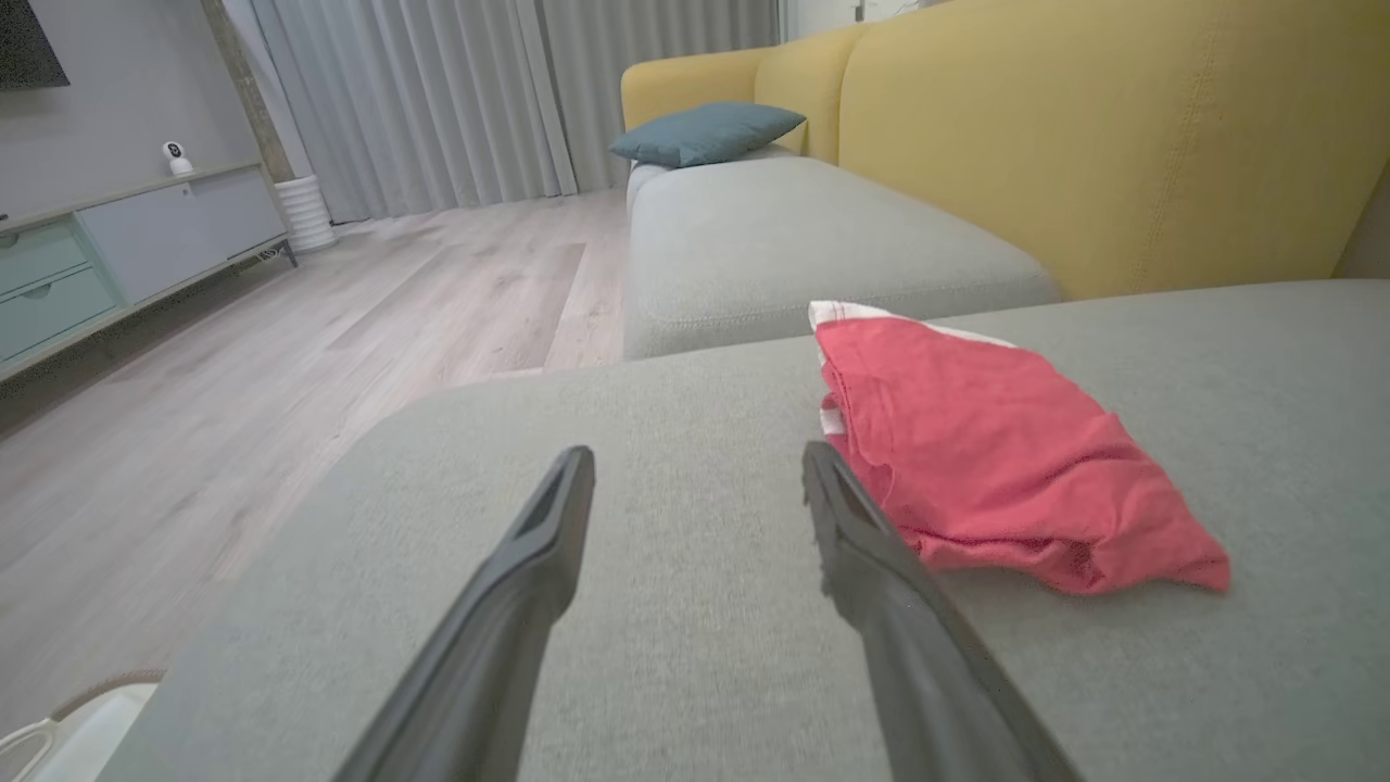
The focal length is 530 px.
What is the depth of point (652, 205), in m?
1.161
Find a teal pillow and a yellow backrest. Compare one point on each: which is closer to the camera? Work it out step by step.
Teal pillow: pixel (697, 137), depth: about 155.9 cm
Yellow backrest: pixel (1151, 134), depth: about 55.3 cm
Comparison: 55.3 < 155.9
Closer to the camera: yellow backrest
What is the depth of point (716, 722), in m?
0.201
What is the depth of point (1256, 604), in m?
0.208
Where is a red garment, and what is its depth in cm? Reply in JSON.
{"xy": [1011, 479], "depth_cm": 23.2}
